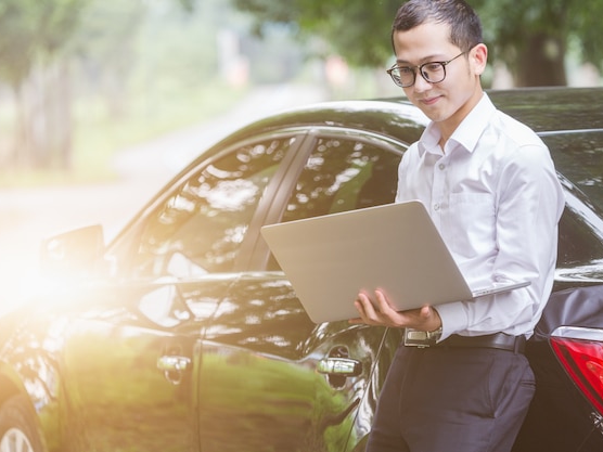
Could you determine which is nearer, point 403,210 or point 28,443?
point 403,210

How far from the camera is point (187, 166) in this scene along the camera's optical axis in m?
6.71

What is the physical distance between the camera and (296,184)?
5.96m

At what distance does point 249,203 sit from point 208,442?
86 cm

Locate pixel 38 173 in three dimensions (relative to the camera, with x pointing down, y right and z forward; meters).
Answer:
(-1.71, -8.62, 68.35)

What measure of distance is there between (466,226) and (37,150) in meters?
66.8

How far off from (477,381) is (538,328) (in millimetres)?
165

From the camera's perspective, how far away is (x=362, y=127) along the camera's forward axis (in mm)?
5643

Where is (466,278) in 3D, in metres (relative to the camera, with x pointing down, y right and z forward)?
(0.11, 0.34, 4.33)

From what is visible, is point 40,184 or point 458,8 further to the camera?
point 40,184

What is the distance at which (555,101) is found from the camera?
5.85m

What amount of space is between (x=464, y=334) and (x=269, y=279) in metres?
1.52

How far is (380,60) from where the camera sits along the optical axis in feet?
102

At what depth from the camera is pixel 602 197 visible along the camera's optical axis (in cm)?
486

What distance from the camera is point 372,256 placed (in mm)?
4258

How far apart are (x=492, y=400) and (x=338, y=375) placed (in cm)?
84

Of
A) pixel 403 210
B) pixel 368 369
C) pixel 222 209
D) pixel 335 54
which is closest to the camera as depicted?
pixel 403 210

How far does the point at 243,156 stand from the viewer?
6508 millimetres

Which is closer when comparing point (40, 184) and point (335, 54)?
point (335, 54)

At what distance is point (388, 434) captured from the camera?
4558 mm

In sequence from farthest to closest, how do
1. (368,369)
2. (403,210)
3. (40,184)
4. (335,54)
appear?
(40,184), (335,54), (368,369), (403,210)

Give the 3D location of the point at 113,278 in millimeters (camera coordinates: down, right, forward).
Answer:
(175, -633, 7015)

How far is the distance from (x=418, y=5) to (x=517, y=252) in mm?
639
